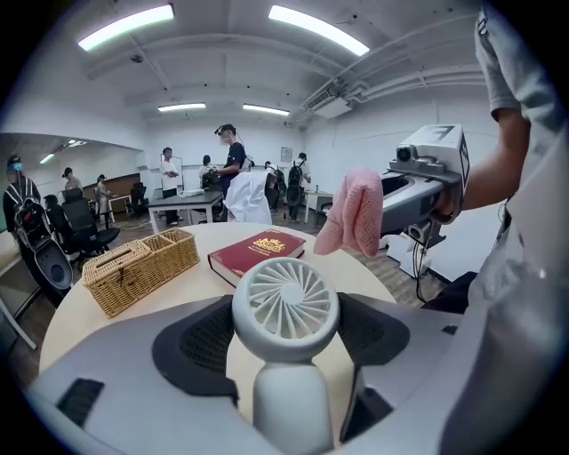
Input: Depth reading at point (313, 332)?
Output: 0.07 metres
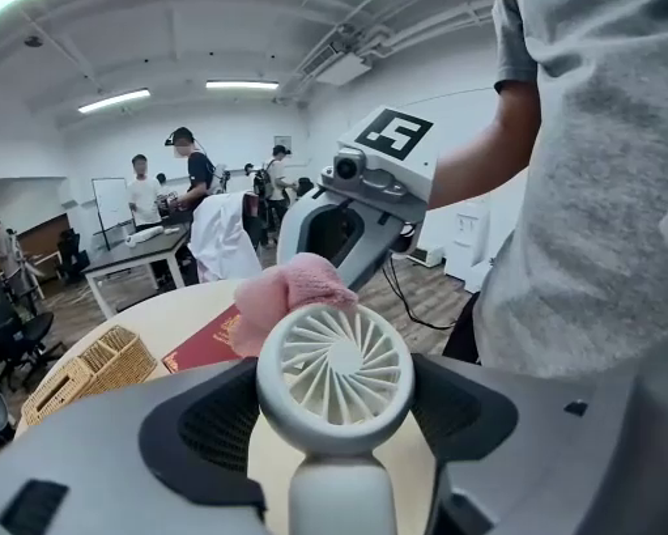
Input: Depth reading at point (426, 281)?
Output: 2.17 metres
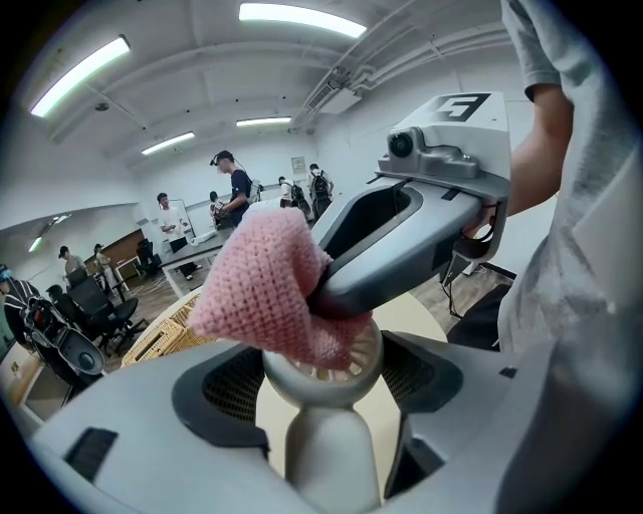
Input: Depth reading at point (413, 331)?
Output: 0.31 metres
